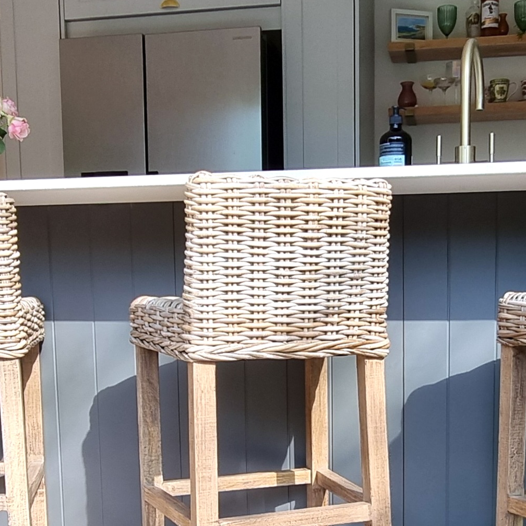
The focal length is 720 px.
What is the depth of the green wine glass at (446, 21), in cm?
349.0
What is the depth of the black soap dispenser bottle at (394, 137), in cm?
187.5
